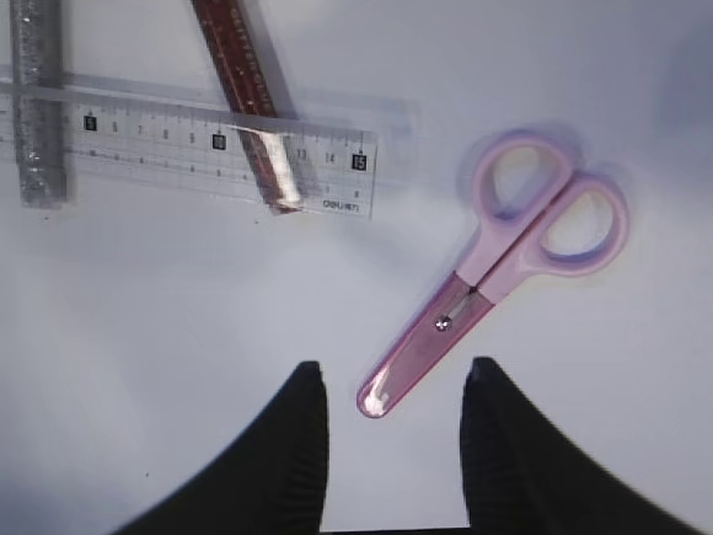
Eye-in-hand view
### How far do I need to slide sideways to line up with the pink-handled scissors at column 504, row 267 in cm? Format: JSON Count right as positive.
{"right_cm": 4.0}

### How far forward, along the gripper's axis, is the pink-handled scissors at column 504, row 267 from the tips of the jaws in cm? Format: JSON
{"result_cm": 8.2}

